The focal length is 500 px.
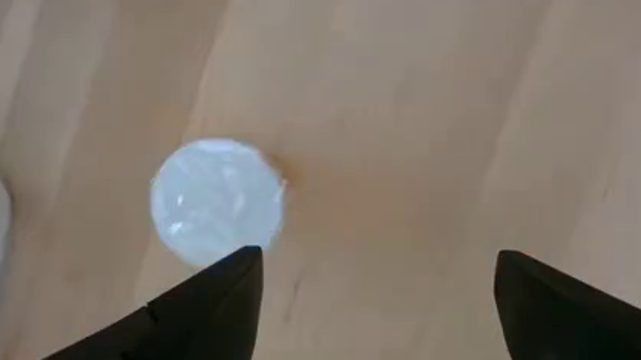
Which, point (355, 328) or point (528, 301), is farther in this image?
point (355, 328)

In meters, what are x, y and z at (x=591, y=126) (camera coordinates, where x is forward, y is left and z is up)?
(0.227, -0.126, 0.025)

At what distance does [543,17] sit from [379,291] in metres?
0.148

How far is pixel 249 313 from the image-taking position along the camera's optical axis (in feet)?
0.315

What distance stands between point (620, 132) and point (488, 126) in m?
0.063

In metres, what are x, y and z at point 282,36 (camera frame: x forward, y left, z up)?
(0.227, 0.017, 0.065)

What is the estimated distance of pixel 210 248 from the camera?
169 millimetres

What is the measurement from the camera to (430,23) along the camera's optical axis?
0.225 meters

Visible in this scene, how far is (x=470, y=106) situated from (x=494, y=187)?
0.040 metres

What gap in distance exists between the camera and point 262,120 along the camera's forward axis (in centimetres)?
23.0

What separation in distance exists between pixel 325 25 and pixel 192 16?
60mm

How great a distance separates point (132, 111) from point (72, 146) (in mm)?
32

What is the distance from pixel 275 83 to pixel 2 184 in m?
0.131

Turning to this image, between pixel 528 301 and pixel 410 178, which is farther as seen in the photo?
pixel 410 178

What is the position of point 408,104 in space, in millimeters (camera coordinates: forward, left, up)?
(228, -41, 34)

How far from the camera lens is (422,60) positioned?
227mm

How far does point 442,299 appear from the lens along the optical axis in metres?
0.234

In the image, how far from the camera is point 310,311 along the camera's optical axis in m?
0.235

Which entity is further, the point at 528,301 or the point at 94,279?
the point at 94,279

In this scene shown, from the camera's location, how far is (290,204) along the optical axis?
0.232 m

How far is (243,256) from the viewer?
100 mm
